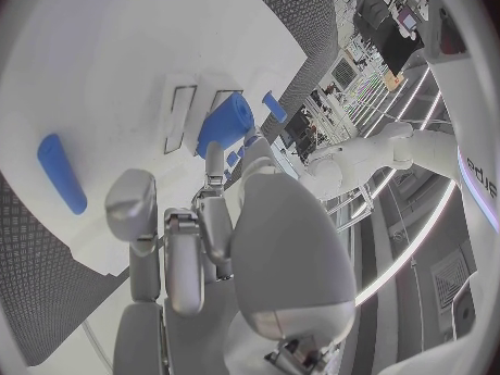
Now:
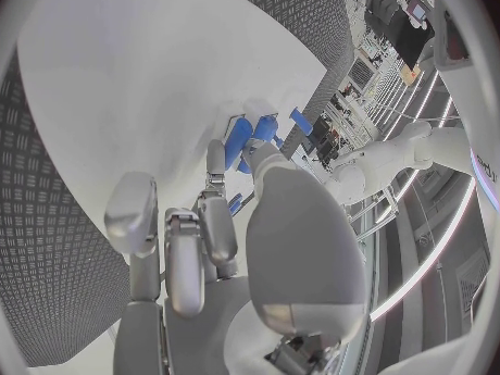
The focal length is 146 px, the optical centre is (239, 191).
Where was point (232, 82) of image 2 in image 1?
[181, 46]
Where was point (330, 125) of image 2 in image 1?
[311, 121]
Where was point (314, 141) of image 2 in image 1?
[293, 136]
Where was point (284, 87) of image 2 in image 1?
[254, 64]
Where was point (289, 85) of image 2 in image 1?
[261, 63]
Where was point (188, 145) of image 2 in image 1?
[129, 122]
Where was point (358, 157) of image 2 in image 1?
[335, 151]
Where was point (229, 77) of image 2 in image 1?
[177, 40]
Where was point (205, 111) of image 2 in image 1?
[147, 80]
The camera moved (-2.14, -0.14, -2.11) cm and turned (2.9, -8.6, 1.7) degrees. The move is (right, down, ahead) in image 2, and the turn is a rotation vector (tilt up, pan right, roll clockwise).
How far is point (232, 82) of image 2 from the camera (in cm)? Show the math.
Match in image 1: (181, 46)
Lens distortion: too large to triangulate
Estimated depth ≈ 9.9 cm
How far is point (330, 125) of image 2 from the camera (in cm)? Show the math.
Match in image 1: (311, 121)
Lens distortion: too large to triangulate
Estimated depth ≈ 160.3 cm
